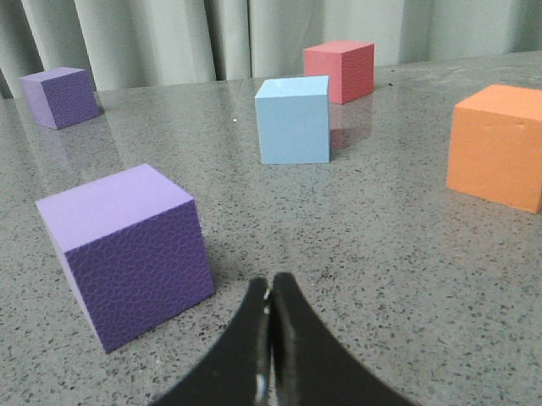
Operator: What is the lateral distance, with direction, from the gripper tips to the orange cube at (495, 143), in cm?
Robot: Right: 13.9 cm.
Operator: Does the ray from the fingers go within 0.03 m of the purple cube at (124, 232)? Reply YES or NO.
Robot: NO.
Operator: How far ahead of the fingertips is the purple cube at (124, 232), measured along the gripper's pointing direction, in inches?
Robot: 2.7 in.
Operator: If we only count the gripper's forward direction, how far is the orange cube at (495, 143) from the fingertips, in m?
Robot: 0.163 m.
